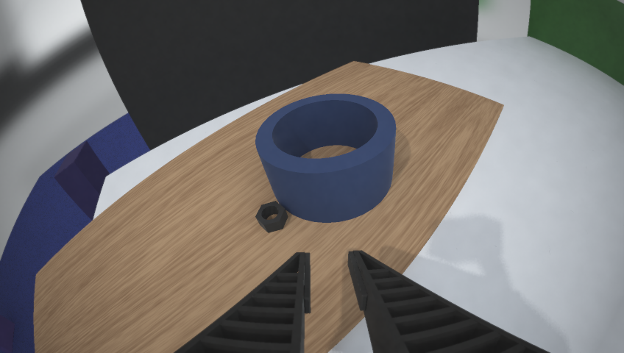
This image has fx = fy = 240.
Q: What's the range from the camera to the surface at (x=81, y=183)? Roughly is fine.
A: 100 cm
Q: which is nearer, the nut at (x=271, y=211) or the surface at (x=291, y=73)
A: the nut at (x=271, y=211)
Q: Camera distance of the surface at (x=454, y=79)? Roughly is fine.
A: 31 cm
